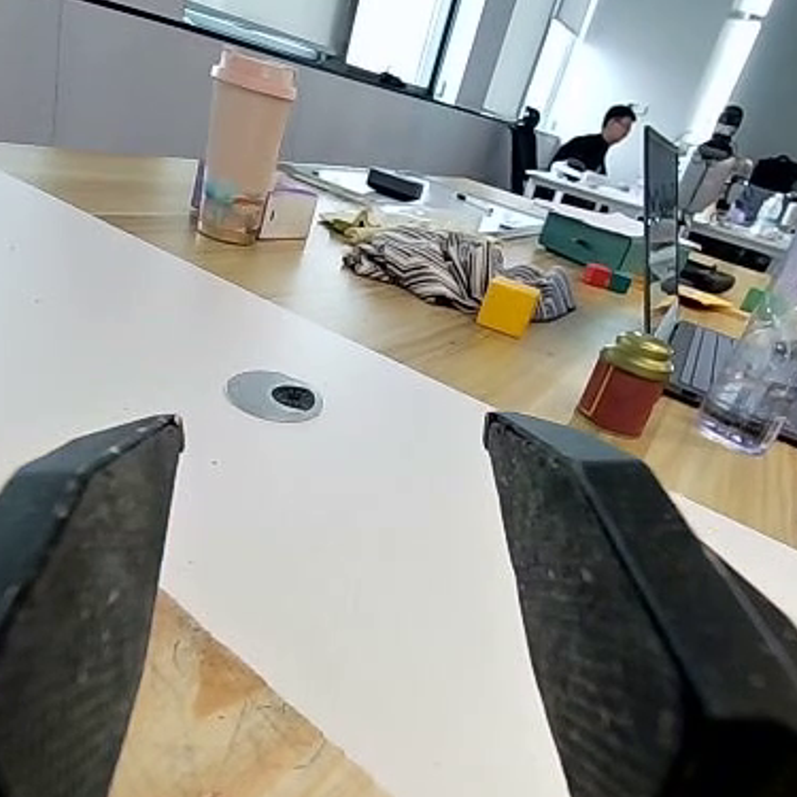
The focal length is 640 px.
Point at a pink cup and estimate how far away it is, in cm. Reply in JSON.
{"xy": [251, 92], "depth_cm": 65.1}
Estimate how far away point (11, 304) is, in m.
0.42
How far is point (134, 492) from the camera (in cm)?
8.5
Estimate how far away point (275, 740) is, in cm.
16.0
